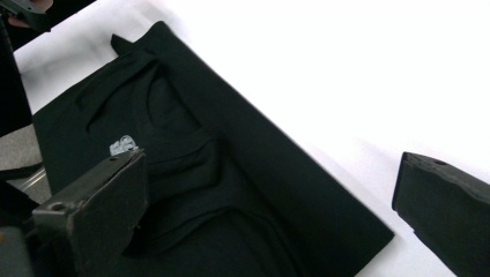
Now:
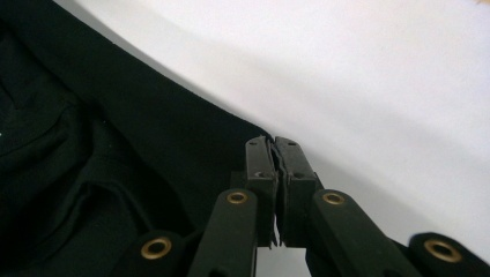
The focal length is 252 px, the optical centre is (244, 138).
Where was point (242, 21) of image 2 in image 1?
[377, 14]
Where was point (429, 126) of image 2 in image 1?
out of view
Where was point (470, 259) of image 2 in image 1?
on the gripper
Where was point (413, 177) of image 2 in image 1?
out of view
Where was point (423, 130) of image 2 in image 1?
out of view
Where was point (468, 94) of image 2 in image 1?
out of view
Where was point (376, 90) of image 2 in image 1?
out of view
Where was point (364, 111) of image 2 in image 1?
out of view
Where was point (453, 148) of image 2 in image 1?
out of view
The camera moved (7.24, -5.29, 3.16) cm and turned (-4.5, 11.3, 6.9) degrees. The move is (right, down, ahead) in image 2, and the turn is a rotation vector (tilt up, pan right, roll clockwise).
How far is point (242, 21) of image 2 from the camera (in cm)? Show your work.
In image 1: (377, 14)
Lens distortion: small
Corrected for the turn = (377, 14) rotated by (4.5, -11.3, -6.9) degrees = (307, -13)
Parallax in x = 307 - 242 = 65 px
Pixels from centre = 307 - 244 = 63 px
Depth = (focal length * move right - pixels from centre * move ahead) / parallax = (252 * 7.24 - 63 * 3.16) / 65 = (1824.48 - 199.08) / 65 = 1625.4 / 65 = 25.0 cm
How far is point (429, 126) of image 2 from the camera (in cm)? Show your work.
In image 1: out of view, so can't triangulate
Depth: about 17.4 cm
